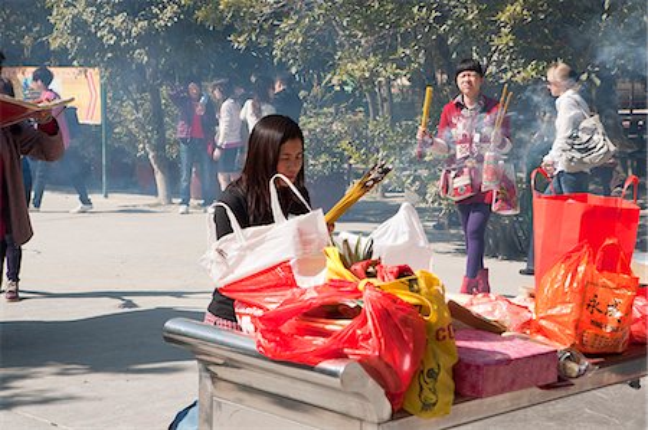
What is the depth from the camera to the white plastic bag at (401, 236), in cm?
338.7
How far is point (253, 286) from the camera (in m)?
3.266
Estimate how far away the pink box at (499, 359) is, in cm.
315.6
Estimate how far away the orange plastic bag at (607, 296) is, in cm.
360.0
